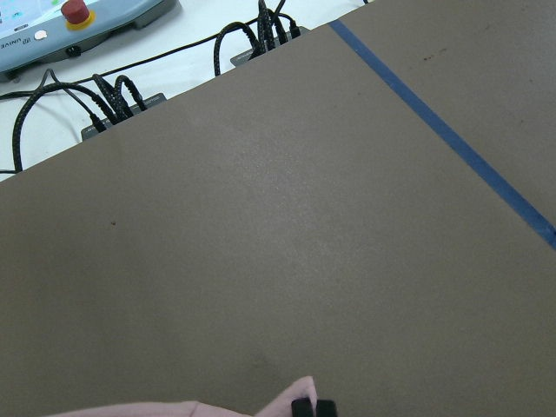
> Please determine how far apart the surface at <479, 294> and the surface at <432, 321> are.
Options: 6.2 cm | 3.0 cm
3.0 cm
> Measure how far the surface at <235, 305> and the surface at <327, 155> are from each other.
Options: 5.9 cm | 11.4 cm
11.4 cm
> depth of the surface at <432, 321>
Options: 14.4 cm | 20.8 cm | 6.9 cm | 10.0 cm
20.8 cm
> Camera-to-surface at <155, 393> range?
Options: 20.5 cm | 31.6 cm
20.5 cm
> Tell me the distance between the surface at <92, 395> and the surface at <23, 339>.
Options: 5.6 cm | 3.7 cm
5.6 cm
